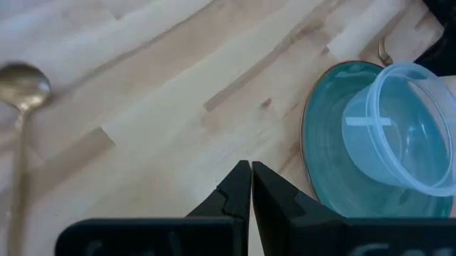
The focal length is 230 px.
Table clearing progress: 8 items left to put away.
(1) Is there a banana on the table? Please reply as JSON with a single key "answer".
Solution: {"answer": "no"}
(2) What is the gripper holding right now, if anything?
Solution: Nothing
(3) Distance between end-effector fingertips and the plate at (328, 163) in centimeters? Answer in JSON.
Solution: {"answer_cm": 21.4}
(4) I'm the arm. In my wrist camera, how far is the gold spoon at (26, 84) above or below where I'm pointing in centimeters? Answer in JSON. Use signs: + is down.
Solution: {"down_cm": -2.5}
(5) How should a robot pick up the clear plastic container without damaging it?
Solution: Grip it gently by the rim or side so the thin plastic doesn't get squashed.
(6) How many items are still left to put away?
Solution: There are 8 items left to put away.
